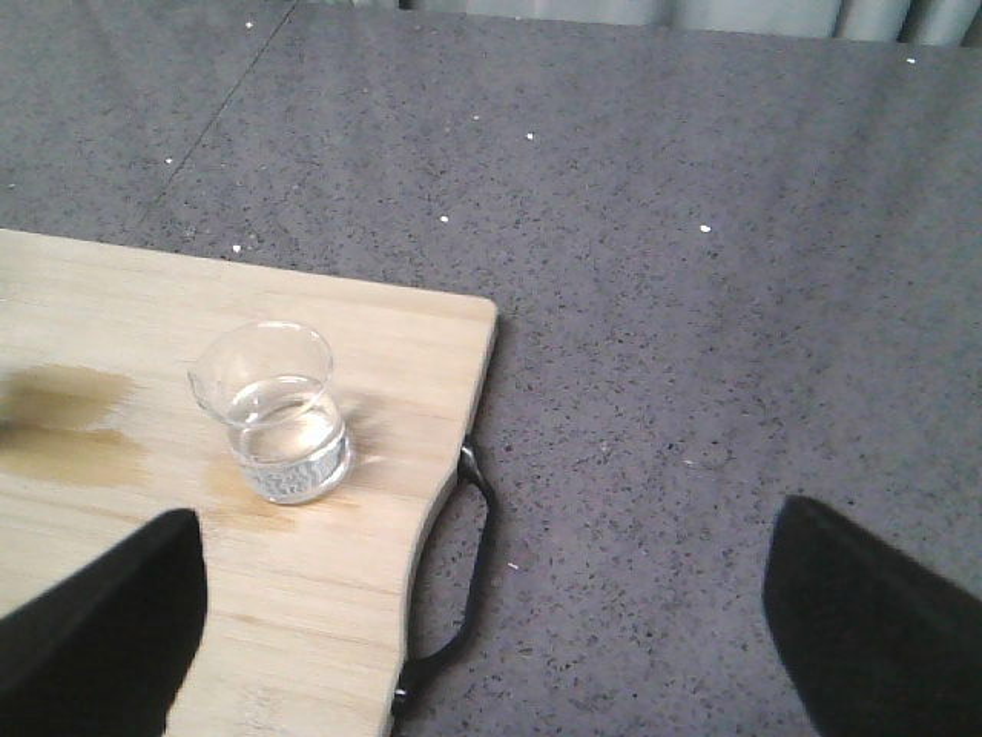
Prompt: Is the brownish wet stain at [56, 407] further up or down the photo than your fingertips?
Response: In the photo, the brownish wet stain at [56, 407] appears further up.

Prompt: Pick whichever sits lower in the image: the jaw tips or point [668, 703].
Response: In the image, point [668, 703] appears lower than the jaw tips.

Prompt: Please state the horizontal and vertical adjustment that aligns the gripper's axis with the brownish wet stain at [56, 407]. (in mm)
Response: You'd move 194 millimeters to the left and 71 millimeters down.

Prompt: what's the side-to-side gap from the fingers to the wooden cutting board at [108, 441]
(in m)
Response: Probably 0.165 meters to the left.

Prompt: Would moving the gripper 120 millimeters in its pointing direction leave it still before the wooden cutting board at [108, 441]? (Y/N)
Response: Y.

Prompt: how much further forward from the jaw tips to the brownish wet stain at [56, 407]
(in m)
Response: Close to 0.212 meters.

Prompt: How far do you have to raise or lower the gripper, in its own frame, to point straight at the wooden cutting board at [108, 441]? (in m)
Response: It's 0.079 meters down in the gripper's frame.

